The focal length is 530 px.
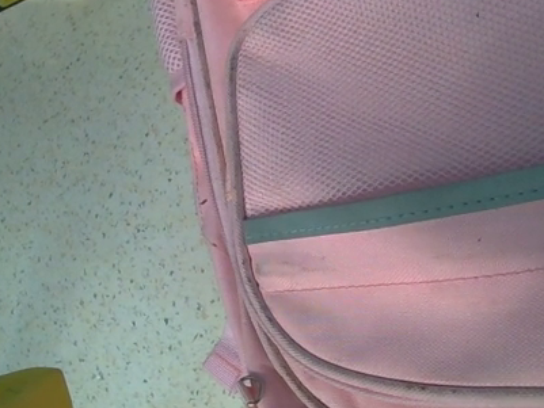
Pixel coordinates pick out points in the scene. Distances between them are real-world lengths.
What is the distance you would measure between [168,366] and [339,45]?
0.721 ft

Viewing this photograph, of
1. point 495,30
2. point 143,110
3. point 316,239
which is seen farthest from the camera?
point 143,110

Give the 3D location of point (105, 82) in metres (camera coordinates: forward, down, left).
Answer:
(0.382, -0.086, 0.117)

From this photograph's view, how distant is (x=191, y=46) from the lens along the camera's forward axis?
245mm

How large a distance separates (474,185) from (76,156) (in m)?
0.31

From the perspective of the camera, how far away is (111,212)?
1.190 feet

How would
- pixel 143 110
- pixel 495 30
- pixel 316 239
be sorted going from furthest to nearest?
1. pixel 143 110
2. pixel 316 239
3. pixel 495 30

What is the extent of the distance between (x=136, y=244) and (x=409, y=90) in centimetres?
22.9

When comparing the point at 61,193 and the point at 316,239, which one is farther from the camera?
the point at 61,193

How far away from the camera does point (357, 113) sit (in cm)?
18.0

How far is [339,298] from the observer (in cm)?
17.7

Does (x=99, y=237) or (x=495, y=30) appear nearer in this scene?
(x=495, y=30)

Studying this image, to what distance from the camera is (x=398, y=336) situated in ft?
0.54

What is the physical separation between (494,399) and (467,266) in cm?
3.7

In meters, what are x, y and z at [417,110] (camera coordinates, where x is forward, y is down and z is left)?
(0.168, -0.030, -0.047)

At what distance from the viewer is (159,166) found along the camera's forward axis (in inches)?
13.48

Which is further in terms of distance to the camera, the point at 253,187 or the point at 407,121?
the point at 253,187

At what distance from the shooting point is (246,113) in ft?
0.67

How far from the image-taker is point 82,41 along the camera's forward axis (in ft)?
1.32

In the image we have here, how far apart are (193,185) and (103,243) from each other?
88 mm

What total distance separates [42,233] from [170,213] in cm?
12.8

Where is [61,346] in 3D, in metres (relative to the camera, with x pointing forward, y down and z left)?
(0.378, 0.098, 0.144)

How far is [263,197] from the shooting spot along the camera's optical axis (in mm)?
197
